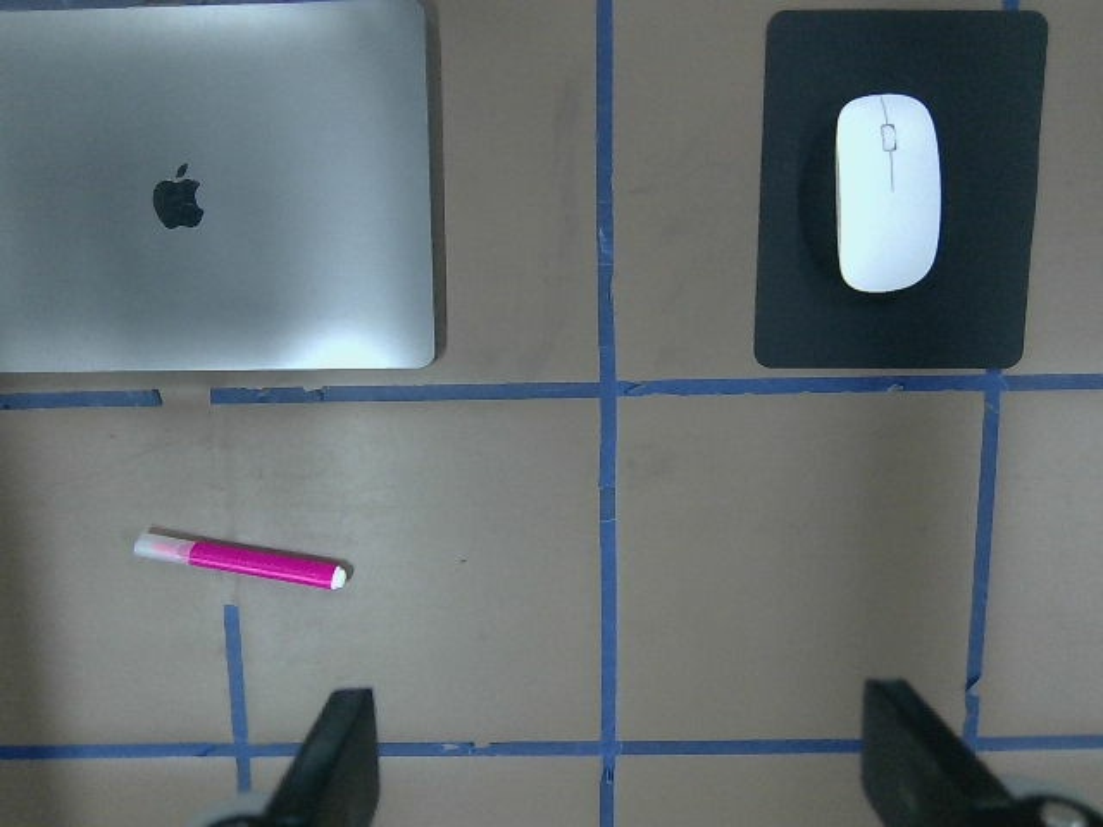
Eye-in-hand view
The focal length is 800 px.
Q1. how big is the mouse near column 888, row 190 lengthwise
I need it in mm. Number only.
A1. 110

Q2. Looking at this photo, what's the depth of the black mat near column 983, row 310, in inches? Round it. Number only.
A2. 19

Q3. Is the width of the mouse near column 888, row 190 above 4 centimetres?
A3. yes

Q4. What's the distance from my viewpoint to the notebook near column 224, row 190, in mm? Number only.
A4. 469

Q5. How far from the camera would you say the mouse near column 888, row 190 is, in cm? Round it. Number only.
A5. 45

